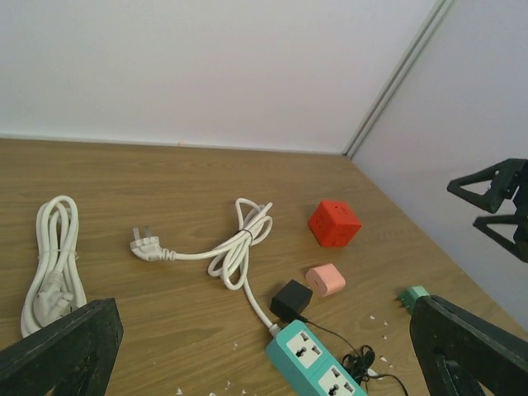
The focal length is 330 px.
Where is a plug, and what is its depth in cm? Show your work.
Position in the image: (145, 247)
Edge pixels: (130, 243), (158, 243)
Apparent size = 158 - 130 = 28 px
True size ~ 3.3 cm
Depth = focal length * true size / apparent size = 330 * 3.3 / 28 = 38.9 cm
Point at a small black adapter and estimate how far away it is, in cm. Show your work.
Position in the image: (292, 299)
Edge pixels: (286, 321), (295, 281)
Apparent size = sqrt((295 - 286)**2 + (321 - 281)**2) = 41 px
True size ~ 5.4 cm
Depth = focal length * true size / apparent size = 330 * 5.4 / 41 = 43.5 cm
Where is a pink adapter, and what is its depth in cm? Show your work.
Position in the image: (325, 280)
Edge pixels: (316, 266), (333, 292)
Apparent size = sqrt((333 - 316)**2 + (292 - 266)**2) = 31 px
True size ~ 4.3 cm
Depth = focal length * true size / apparent size = 330 * 4.3 / 31 = 45.8 cm
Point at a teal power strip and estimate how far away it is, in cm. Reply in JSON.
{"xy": [312, 371], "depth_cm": 34.5}
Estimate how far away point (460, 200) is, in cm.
73.7
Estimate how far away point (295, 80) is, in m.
0.693
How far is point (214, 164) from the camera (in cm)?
63.2
